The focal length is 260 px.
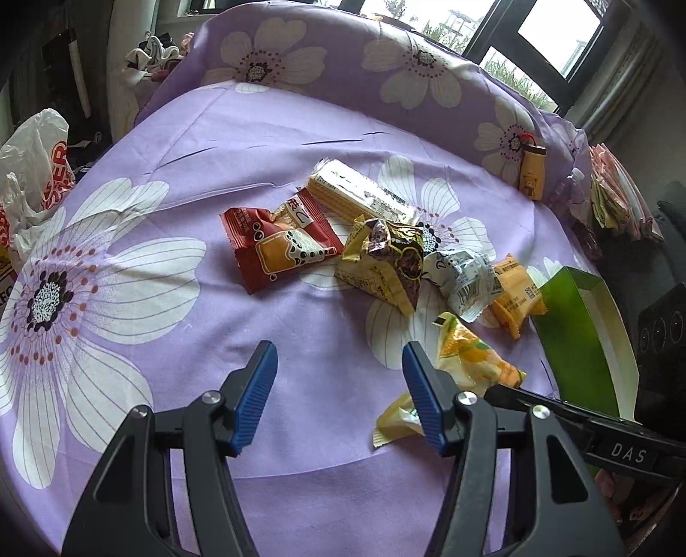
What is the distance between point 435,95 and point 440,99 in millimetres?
13

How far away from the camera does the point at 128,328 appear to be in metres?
0.12

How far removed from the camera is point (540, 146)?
444 mm

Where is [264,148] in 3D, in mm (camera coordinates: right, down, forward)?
(-78, -131, 230)

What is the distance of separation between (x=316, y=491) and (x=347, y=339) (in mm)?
98

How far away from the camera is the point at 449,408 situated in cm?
7.1

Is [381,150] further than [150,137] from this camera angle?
Yes

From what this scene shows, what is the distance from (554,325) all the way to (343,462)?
0.843ft

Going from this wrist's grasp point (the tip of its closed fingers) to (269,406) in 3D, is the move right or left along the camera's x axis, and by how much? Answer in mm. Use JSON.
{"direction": "left", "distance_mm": 40}

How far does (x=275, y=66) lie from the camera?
359mm

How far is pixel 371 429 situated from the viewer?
0.14m

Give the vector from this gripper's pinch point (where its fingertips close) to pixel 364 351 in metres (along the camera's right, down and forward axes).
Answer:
(0.014, 0.012, 0.037)

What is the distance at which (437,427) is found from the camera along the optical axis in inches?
2.71

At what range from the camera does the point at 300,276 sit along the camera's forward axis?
0.18 metres

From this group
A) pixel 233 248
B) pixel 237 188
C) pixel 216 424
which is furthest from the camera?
pixel 237 188

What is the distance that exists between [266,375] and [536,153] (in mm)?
694

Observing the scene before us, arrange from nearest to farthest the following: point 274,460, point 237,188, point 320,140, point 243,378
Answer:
point 243,378 → point 274,460 → point 237,188 → point 320,140

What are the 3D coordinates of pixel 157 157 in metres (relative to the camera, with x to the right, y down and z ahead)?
(-0.179, -0.119, 0.186)

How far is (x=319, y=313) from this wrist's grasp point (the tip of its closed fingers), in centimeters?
4.6

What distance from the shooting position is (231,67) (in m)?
0.34

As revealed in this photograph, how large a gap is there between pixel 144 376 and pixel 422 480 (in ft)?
0.57

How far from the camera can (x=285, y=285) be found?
0.570ft

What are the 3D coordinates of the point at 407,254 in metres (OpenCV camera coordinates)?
(0.041, -0.017, 0.162)

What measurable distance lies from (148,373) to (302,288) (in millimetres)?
115

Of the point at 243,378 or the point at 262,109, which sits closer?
the point at 243,378

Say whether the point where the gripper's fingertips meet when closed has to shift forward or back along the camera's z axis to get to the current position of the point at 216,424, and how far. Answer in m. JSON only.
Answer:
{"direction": "back", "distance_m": 0.070}

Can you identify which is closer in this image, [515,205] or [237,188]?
[237,188]
